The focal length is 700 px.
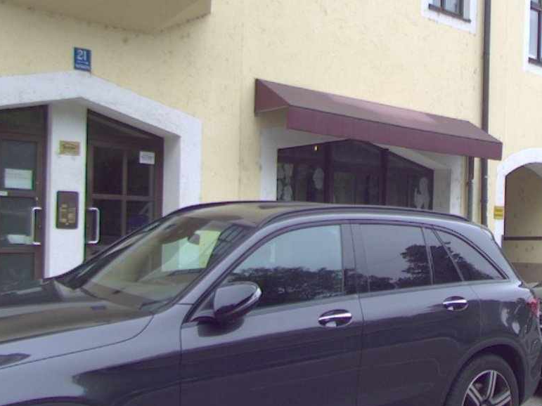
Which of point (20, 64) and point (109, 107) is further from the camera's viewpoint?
point (109, 107)

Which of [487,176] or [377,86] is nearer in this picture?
[377,86]

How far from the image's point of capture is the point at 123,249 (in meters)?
4.65

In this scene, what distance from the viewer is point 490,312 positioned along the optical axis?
4.39 meters

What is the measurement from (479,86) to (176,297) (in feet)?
35.9

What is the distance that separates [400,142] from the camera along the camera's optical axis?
10650mm

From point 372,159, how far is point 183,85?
4.46 m

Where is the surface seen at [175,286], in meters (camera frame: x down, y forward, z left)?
(0.42, 3.68, 0.49)

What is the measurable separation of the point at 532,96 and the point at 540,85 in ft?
1.36

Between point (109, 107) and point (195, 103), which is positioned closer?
point (109, 107)

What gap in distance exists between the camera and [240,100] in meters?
9.82

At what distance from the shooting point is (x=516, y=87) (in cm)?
1376

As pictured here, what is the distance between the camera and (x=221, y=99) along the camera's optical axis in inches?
377

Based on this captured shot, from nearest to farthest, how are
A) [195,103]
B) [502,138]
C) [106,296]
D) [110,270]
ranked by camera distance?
[106,296]
[110,270]
[195,103]
[502,138]

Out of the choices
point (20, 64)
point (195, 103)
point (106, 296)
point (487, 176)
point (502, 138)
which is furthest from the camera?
point (487, 176)

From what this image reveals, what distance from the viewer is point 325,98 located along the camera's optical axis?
405 inches

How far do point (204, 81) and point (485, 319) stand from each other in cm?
595

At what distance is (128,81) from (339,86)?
11.6ft

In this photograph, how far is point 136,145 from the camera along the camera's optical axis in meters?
9.30

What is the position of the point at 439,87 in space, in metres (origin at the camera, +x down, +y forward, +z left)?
(-1.99, 12.38, -3.05)

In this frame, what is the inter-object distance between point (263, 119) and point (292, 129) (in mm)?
501

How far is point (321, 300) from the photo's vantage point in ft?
12.2

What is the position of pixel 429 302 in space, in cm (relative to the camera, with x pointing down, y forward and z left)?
(58, 413, -96)
